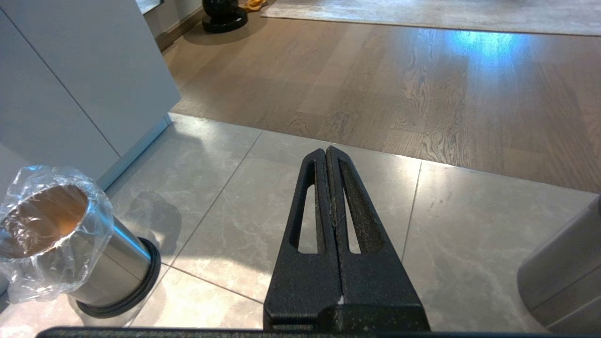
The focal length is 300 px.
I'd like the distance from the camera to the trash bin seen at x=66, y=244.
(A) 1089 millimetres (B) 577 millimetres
(B)

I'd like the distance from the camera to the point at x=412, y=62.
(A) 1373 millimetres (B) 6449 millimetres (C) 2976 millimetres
(A)

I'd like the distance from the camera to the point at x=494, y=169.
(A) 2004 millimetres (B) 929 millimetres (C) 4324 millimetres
(B)

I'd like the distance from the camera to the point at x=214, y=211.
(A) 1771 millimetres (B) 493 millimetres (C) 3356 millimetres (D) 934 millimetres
(D)

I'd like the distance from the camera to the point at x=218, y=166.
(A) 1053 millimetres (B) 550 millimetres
(A)

